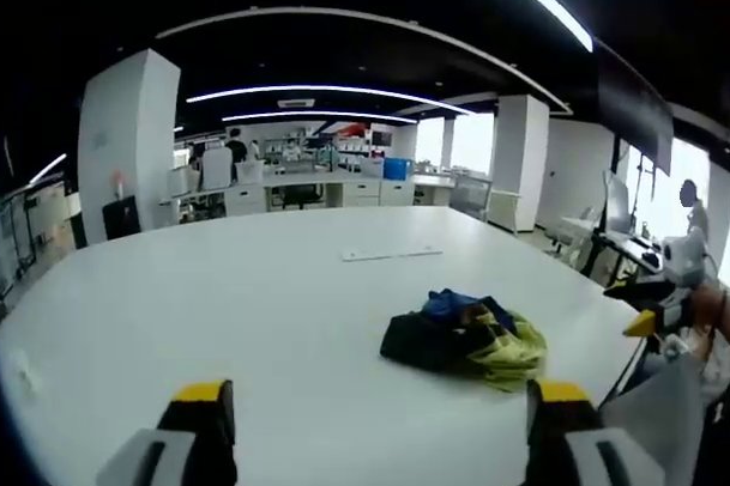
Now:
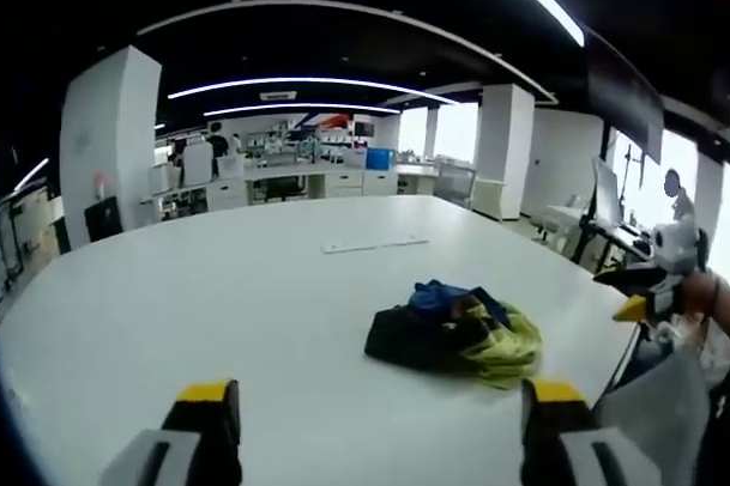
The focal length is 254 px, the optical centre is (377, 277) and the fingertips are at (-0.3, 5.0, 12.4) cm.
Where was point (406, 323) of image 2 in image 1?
[421, 328]
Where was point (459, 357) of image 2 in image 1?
[467, 360]
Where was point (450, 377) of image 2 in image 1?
[458, 379]
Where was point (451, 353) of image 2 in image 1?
[460, 356]
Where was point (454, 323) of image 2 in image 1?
[464, 329]
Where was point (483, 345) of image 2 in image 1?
[489, 349]
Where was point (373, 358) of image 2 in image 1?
[388, 359]
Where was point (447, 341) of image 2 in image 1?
[457, 346]
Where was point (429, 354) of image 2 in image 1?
[441, 357]
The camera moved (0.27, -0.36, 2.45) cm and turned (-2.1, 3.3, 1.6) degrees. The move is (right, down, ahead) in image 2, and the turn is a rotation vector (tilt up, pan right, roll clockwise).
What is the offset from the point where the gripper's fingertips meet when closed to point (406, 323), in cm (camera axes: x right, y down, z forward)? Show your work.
Match in image 1: (421, 328)
Lens distortion: small
Without the rotation = (421, 328) rotated by (2.1, -3.3, -1.6) degrees = (407, 317)
Parallax in y = 317 − 323 = -6 px, too small to triangulate
Estimated depth ≈ 32.9 cm
Right of the camera ≈ 3.9 cm
Down from the camera ≈ 6.1 cm
Offset = (right, down, depth) − fingertips = (3.9, 6.1, 32.9) − (-0.3, 5.0, 12.4) = (4.2, 1.1, 20.5) cm
Would the fingertips close on that exact spot? no
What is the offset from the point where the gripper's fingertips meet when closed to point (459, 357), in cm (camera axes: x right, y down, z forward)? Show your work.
Match in image 1: (467, 360)
Lens distortion: too large to triangulate
Estimated depth ≈ 31.0 cm
Right of the camera ≈ 10.8 cm
Down from the camera ≈ 10.5 cm
Offset = (right, down, depth) − fingertips = (10.8, 10.5, 31.0) − (-0.3, 5.0, 12.4) = (11.1, 5.5, 18.6) cm
Would the fingertips close on that exact spot? no
